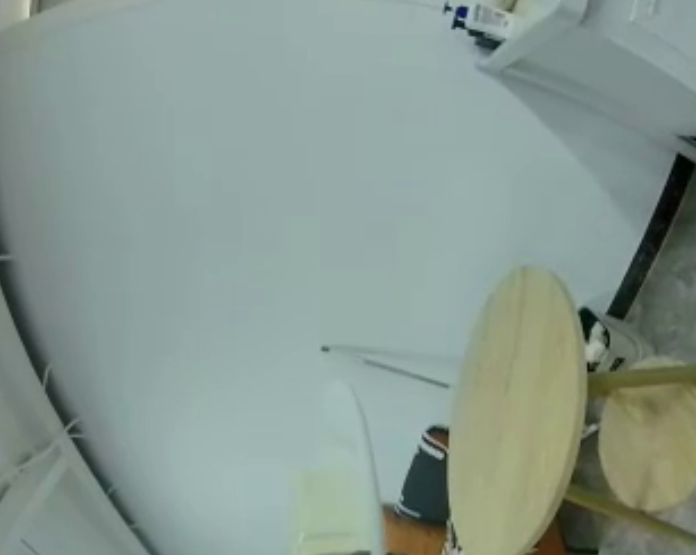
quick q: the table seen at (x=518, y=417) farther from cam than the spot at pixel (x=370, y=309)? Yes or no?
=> no
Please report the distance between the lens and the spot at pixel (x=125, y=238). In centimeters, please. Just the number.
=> 124.2
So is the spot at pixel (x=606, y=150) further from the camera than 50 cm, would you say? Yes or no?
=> yes
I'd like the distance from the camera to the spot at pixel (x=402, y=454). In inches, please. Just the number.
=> 58.3
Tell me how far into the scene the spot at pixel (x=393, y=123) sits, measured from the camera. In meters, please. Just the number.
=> 1.016
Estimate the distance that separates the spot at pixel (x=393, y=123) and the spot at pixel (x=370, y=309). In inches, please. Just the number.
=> 23.8
